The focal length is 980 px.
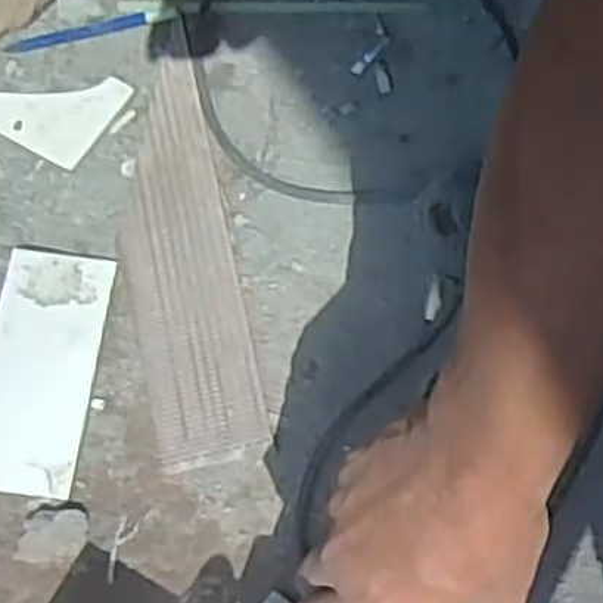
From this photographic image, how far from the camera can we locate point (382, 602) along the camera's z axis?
42.5 cm

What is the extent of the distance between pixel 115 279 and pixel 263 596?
0.784 feet

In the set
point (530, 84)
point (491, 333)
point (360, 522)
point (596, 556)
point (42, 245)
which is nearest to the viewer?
point (530, 84)

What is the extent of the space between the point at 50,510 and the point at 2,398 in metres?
0.084

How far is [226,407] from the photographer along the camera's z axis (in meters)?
0.647

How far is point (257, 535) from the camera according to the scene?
625mm

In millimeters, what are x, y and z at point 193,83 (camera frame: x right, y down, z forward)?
(-81, -164, 731)

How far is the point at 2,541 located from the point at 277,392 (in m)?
0.197

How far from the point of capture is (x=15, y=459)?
643 millimetres

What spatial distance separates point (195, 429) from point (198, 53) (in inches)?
11.73

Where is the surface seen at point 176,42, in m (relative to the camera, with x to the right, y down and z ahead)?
(-0.097, -0.202, 0.756)

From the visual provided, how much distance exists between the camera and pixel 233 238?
27.42 inches

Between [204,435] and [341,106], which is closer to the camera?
[204,435]

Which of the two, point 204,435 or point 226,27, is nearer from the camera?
point 204,435

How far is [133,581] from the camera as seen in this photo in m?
0.618

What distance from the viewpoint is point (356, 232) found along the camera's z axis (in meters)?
0.696

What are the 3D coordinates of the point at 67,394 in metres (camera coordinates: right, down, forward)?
(-0.157, 0.062, 0.663)

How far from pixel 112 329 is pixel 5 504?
0.436 ft

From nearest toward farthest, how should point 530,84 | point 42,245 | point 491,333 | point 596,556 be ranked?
point 530,84 < point 491,333 < point 596,556 < point 42,245

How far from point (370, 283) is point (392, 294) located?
1.8cm

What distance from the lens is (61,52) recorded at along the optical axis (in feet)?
2.503

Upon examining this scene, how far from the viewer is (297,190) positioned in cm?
70.9

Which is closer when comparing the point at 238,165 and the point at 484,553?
the point at 484,553
